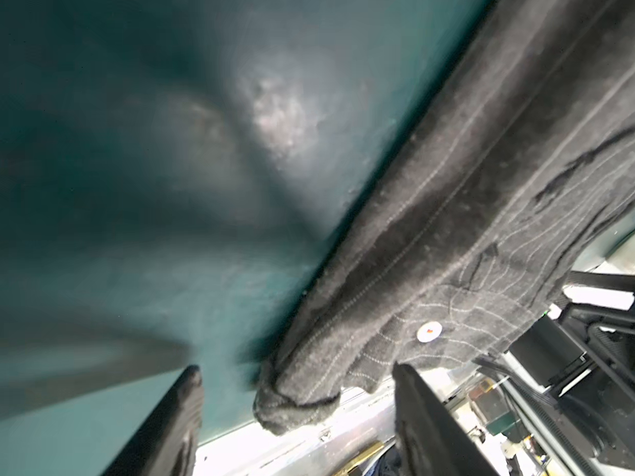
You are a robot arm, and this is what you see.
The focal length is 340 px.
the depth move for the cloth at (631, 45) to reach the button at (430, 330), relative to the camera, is farther
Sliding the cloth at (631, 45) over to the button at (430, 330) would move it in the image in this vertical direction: down.
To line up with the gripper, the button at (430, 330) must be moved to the left in this image.
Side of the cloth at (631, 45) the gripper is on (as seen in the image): left
